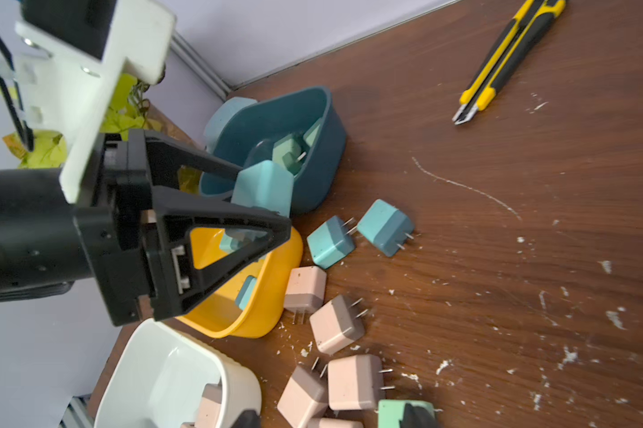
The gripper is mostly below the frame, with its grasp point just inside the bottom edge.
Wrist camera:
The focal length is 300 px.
The arm's lateral step to align the jaws with the yellow bin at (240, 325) is 90 mm to the left.
Along the gripper's pointing direction, the yellow bin lies ahead of the fingertips by 200 mm.
